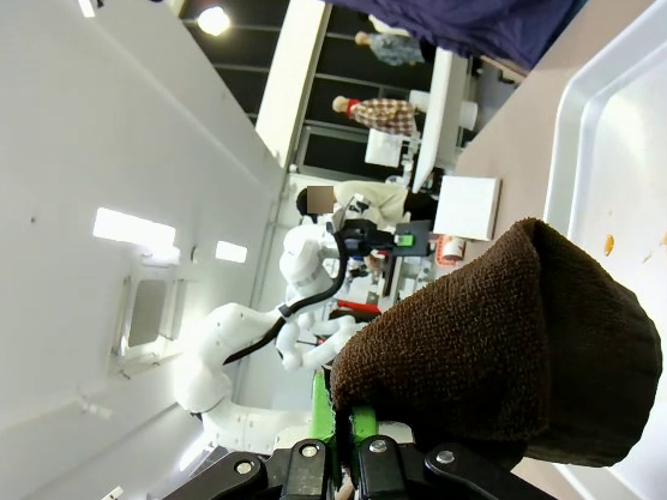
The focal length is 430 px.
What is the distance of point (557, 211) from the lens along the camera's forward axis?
41.9 centimetres

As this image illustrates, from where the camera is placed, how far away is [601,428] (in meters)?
0.12

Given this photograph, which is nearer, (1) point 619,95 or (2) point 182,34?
(1) point 619,95

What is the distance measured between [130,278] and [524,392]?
3034 millimetres

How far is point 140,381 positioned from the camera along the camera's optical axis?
310.4 cm

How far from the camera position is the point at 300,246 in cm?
103.8

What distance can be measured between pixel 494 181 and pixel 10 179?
76.15 inches

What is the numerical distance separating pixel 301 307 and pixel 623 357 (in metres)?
0.95

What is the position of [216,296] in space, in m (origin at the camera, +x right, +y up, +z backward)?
(-1.228, -0.486, -4.491)

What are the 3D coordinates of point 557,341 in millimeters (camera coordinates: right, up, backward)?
(70, -28, -123)

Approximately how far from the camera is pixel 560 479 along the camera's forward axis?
30.4cm

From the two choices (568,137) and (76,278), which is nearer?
(568,137)

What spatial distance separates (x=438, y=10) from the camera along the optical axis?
0.60 meters

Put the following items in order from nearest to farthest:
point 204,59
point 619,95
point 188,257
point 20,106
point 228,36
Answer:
point 619,95 < point 20,106 < point 204,59 < point 188,257 < point 228,36

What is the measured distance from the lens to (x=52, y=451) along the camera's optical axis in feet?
6.62

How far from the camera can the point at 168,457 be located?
146.74 inches

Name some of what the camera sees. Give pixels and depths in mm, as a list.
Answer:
- wall [52, 211]: 1910 mm
- cloth [520, 333]: 112 mm
- lamp [215, 22]: 4367 mm

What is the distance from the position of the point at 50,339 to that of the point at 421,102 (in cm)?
403.8
